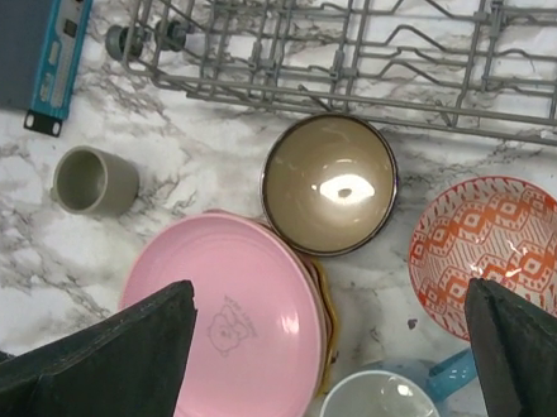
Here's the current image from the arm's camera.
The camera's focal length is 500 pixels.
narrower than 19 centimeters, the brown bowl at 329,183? yep
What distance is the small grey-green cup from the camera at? 49.6 centimeters
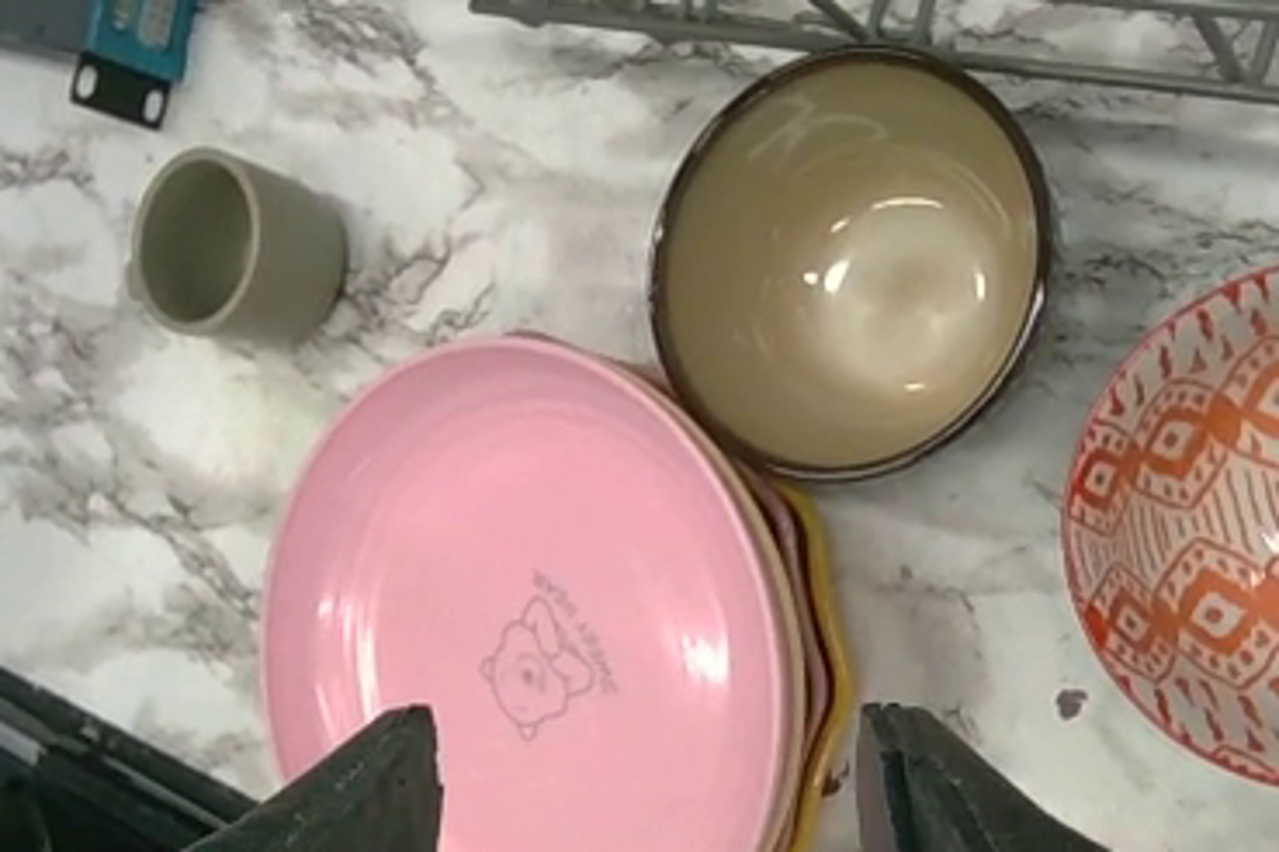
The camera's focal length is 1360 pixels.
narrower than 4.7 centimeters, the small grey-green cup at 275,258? nope
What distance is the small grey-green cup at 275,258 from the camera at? 47.4 centimeters
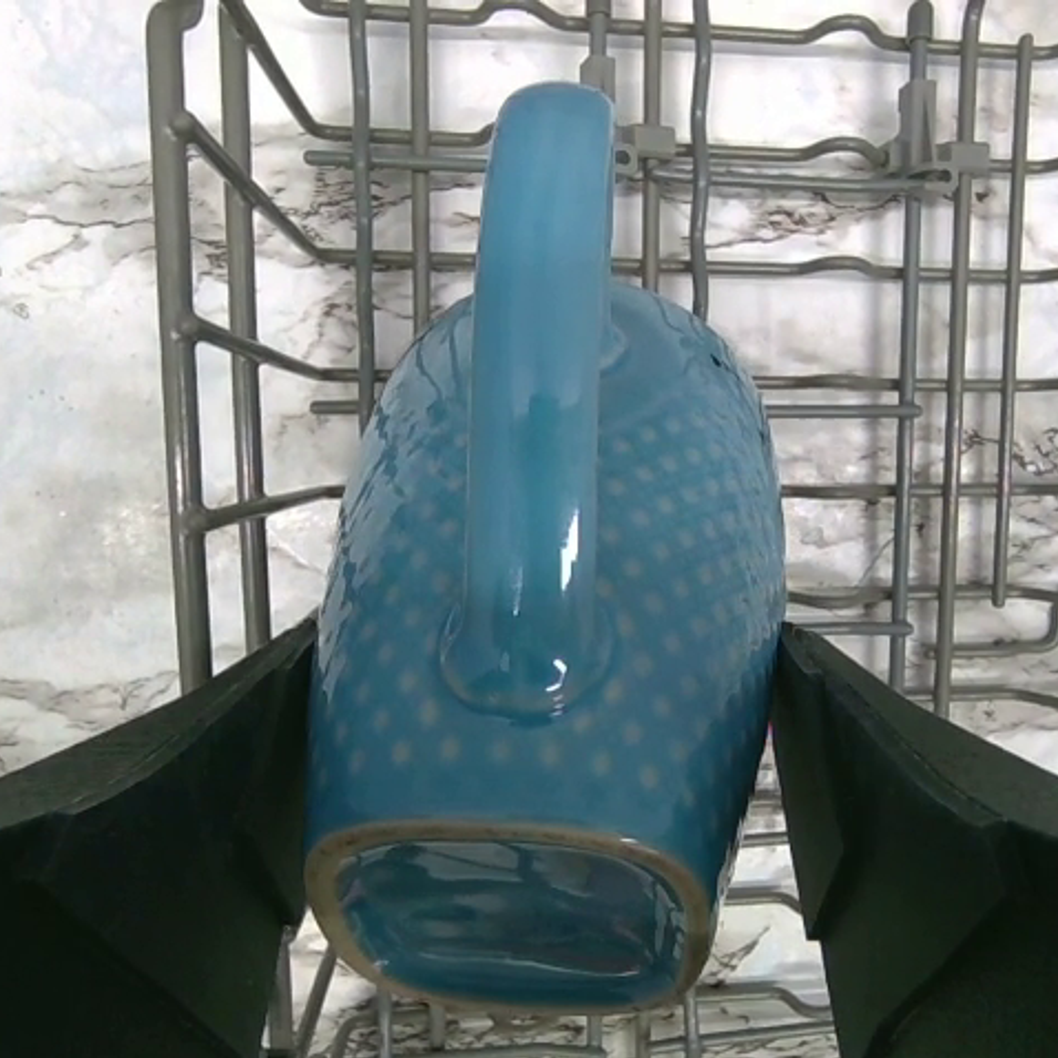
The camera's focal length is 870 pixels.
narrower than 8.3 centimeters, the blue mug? yep
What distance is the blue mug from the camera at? 9.6 centimeters
